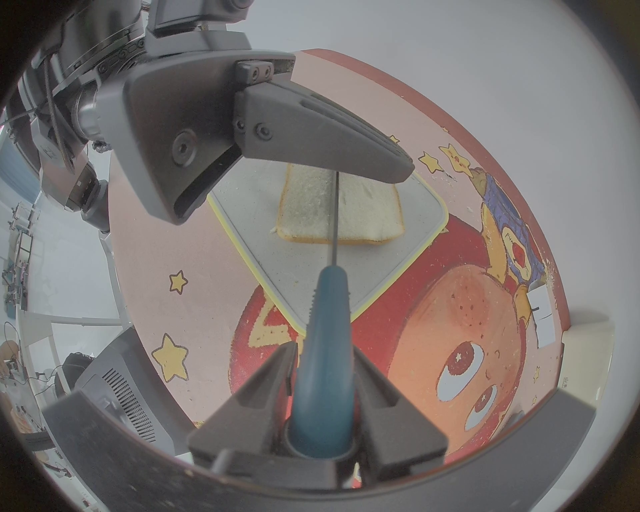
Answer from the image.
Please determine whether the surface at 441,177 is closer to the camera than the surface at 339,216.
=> no
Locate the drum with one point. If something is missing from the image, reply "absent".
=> absent
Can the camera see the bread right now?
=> yes
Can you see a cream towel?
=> no
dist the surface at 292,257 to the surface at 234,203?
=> Around 76 millimeters.
